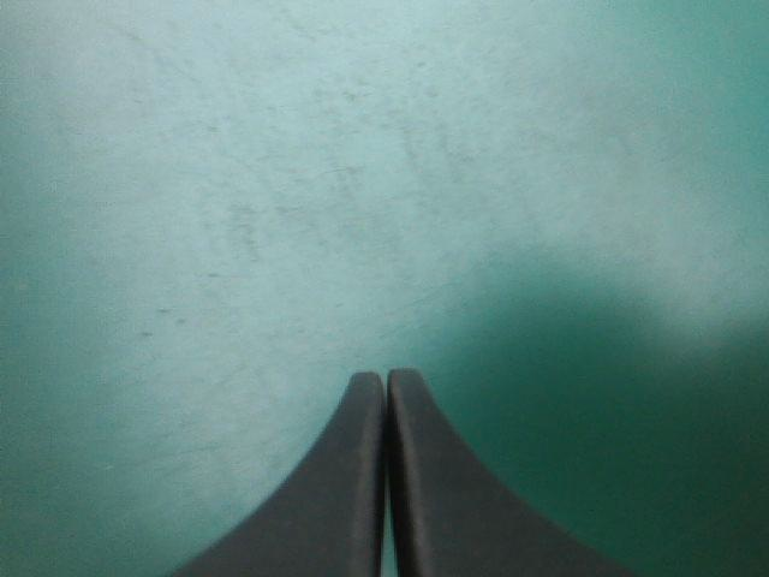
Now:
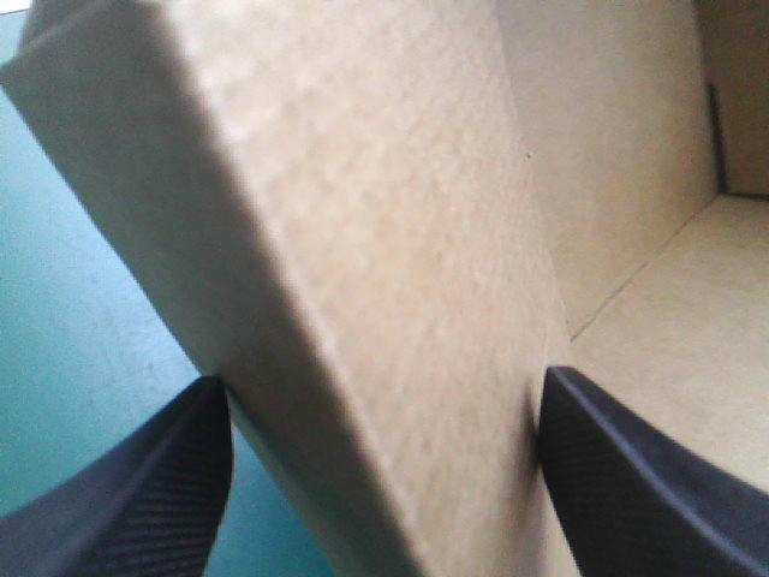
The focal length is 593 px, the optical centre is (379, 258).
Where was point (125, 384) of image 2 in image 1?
[259, 127]
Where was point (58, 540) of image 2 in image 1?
on the gripper
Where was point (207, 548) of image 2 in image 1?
on the gripper
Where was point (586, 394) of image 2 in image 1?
on the gripper
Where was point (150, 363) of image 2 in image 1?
[283, 114]
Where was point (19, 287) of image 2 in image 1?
[155, 26]
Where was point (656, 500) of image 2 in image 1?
on the gripper
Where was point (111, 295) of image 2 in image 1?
[243, 48]
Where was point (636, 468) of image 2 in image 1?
on the gripper
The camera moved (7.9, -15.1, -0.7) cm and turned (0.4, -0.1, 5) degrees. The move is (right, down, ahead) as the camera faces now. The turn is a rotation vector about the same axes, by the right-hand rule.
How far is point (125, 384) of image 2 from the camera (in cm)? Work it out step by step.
Match in image 1: (259, 127)
Lens distortion: small
Without the rotation = (259, 127) rotated by (-0.4, 0.1, -5) degrees = (249, 142)
Disparity in y = 142 - 384 = -242 px
Pixels from centre = 142 - 258 = -116 px
Depth = (focal length · move down - pixels from centre · move ahead) / disparity = (593 · (-15.1) - (-116) · (-0.7)) / (-242) = (-8954.3 - 81.2) / (-242) = -9035.5 / (-242) = 37.3 cm
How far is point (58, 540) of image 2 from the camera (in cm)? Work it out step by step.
Match in image 1: it moves with the camera, so can't triangulate
Estimated depth ≈ 6.5 cm
